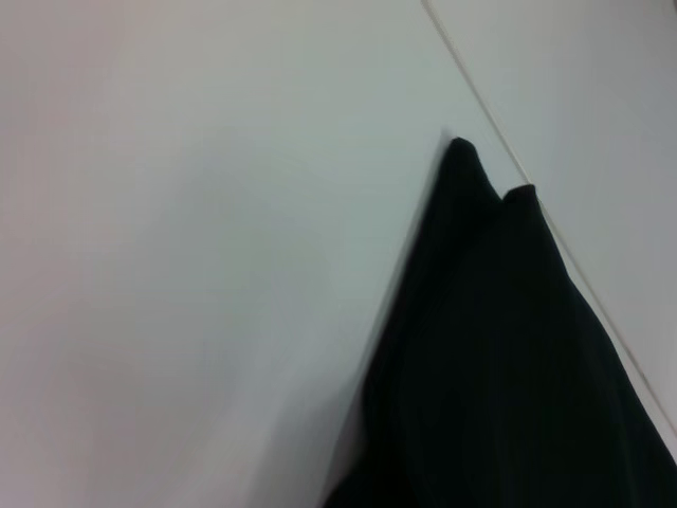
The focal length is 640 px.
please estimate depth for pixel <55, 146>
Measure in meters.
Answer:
About 0.147 m.
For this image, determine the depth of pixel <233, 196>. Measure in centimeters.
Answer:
About 18.5 cm.
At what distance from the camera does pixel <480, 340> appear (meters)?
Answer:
About 0.261 m.
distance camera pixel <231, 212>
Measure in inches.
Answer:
About 7.2 in.
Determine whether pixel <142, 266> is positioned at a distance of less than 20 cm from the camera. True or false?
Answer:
True.
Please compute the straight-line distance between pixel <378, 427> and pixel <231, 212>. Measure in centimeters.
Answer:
About 8.6 cm.
